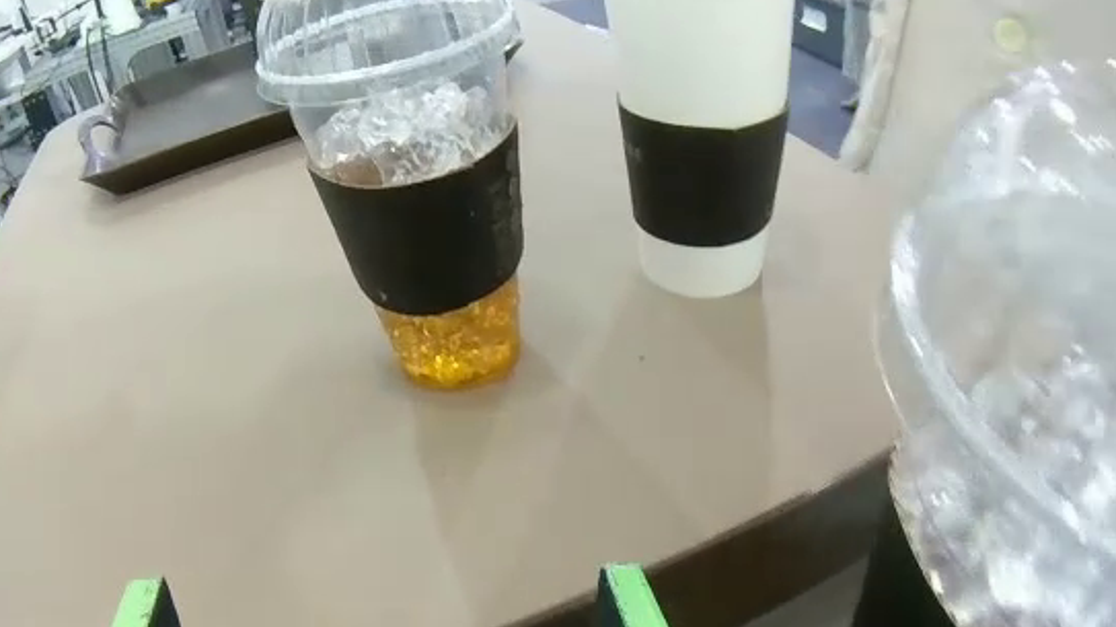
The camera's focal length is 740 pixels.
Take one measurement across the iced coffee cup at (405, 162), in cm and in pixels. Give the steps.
Physical span ≈ 7.4 cm
Edges: (308, 166), (516, 159)
Apparent span = √((516 − 308)² + (166 − 159)²) = 208 px
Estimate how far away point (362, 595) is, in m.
0.243
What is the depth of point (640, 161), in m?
0.311
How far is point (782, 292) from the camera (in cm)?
32.9
